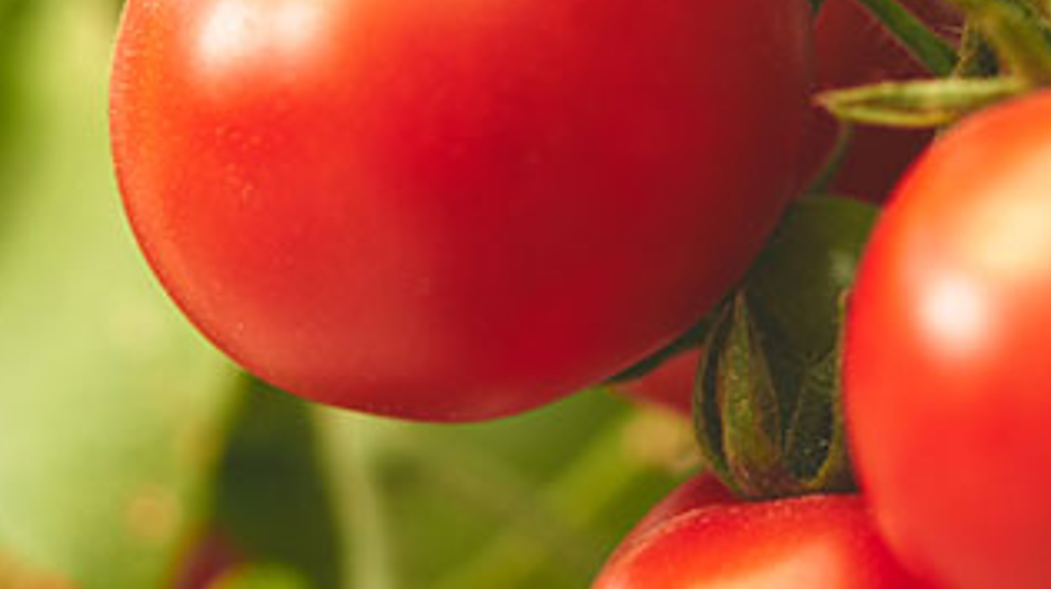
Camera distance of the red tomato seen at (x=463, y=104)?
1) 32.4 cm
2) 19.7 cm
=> 1
